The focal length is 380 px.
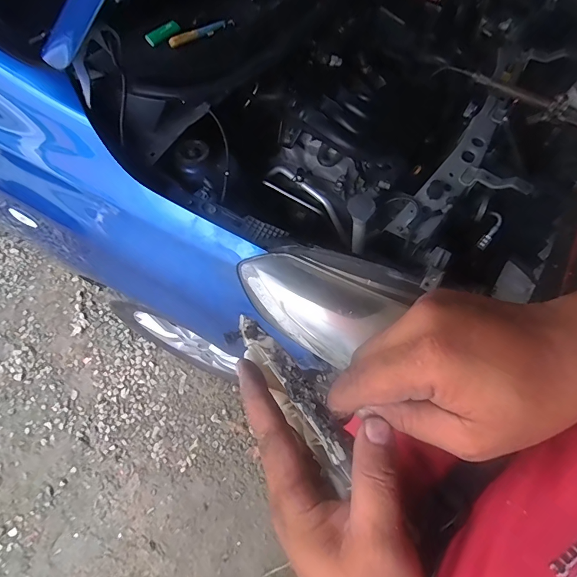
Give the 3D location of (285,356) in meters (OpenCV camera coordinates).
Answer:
(-0.002, 0.042, 0.236)

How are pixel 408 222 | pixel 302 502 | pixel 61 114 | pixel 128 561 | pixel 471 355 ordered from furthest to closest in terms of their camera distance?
pixel 128 561 → pixel 408 222 → pixel 61 114 → pixel 302 502 → pixel 471 355

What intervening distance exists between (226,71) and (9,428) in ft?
4.65

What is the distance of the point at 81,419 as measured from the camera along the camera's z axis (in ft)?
4.47

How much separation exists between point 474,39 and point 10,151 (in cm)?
117.9

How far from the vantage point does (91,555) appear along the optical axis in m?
1.21

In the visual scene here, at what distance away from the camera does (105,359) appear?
1.47m

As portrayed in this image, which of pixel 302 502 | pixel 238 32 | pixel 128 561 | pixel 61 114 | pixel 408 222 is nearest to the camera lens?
pixel 302 502

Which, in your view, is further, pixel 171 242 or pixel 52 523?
pixel 52 523

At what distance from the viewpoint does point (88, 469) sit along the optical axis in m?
1.30

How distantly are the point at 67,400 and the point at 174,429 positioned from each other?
0.41 meters

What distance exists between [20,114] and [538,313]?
0.86 m

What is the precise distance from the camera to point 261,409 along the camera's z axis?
0.23m

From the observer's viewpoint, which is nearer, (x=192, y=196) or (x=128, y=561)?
(x=192, y=196)

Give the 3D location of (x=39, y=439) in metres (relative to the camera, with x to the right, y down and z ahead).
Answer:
(-0.884, 0.535, 1.343)

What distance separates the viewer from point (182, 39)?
718mm

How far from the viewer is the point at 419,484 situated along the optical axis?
0.26 m

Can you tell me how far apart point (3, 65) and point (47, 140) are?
0.12m

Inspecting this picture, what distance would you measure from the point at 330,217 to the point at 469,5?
828mm

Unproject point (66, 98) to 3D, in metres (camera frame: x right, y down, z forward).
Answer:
(-0.383, -0.328, 0.655)

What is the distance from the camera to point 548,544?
7.12 inches

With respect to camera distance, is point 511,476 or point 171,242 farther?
point 171,242

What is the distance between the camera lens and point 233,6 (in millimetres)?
771
